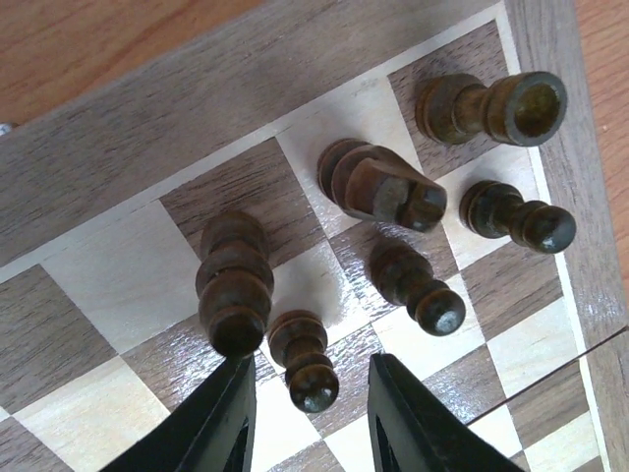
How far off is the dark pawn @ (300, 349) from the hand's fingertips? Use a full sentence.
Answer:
The dark pawn @ (300, 349) lies roughly 0.8 centimetres from the fingertips.
